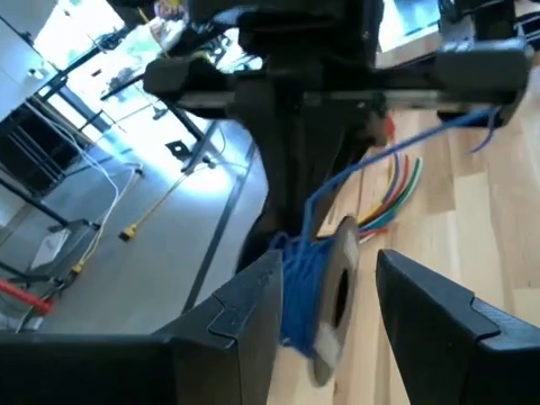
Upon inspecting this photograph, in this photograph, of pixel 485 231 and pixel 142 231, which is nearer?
pixel 485 231

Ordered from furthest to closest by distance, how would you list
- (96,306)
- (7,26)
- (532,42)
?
1. (7,26)
2. (96,306)
3. (532,42)

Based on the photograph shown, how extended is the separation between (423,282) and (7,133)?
515.7 cm

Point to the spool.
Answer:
(321, 297)

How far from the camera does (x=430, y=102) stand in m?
0.163

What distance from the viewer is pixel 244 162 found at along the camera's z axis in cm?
277.2

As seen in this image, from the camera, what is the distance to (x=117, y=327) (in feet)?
7.287

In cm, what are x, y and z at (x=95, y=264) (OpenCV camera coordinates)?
(-138.7, 49.9, 298.4)

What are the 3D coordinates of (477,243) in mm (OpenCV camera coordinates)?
(233, 46, 390)

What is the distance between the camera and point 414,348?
0.079m

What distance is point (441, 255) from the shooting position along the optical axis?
40.5 cm

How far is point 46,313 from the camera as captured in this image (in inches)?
114.14

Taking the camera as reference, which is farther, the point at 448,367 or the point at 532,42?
the point at 532,42

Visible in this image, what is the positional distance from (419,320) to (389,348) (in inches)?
13.18

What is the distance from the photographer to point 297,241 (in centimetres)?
18.0

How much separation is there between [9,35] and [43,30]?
324 mm

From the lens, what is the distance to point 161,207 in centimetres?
302.3

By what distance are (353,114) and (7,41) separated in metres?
5.128
